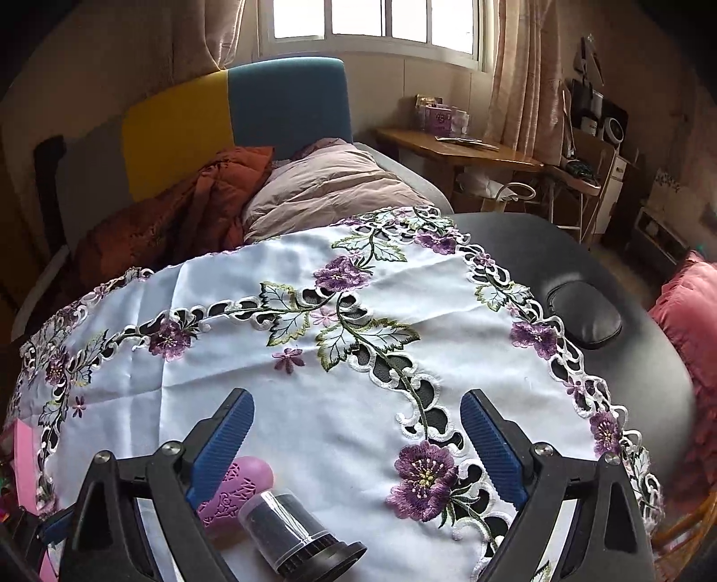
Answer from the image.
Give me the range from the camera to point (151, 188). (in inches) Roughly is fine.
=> 24in.
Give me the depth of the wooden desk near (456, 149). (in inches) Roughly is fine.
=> 29in.
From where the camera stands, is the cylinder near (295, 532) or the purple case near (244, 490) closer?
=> The cylinder.
